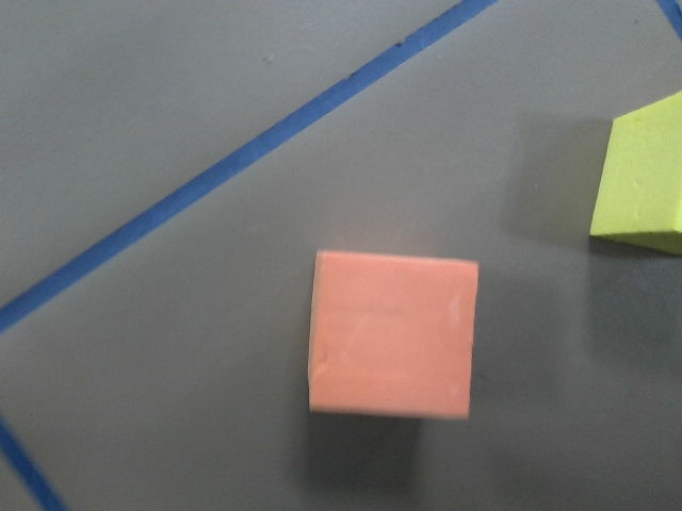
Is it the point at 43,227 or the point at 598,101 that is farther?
the point at 598,101

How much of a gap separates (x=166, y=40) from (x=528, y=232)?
0.20 metres

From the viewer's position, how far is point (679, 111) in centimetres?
21.5

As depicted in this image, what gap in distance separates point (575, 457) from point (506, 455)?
0.122ft

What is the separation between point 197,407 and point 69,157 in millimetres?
136

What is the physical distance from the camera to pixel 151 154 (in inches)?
9.46

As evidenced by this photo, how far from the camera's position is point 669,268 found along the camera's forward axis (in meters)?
0.26

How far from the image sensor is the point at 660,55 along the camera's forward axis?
0.26 metres

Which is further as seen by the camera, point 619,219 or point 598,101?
point 598,101

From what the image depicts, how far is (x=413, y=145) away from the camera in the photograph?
25.0 centimetres

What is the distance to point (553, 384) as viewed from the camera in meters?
0.26

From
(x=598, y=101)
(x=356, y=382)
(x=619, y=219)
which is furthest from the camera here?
(x=598, y=101)

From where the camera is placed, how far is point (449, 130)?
251 millimetres

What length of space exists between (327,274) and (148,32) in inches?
6.06

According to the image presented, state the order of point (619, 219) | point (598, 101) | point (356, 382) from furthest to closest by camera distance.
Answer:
point (598, 101) > point (619, 219) > point (356, 382)

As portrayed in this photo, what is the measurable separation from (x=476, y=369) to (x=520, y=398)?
0.03m

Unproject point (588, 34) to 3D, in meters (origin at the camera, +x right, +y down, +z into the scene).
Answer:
(0.129, -0.116, 0.256)

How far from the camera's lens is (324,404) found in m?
0.19

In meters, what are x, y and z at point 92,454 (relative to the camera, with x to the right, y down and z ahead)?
(-0.120, 0.095, 0.239)

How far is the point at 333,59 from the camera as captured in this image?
9.71 inches

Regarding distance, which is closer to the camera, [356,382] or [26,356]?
[356,382]

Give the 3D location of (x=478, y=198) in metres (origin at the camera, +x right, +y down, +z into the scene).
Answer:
(0.070, -0.030, 0.252)

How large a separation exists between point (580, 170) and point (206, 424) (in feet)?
0.75
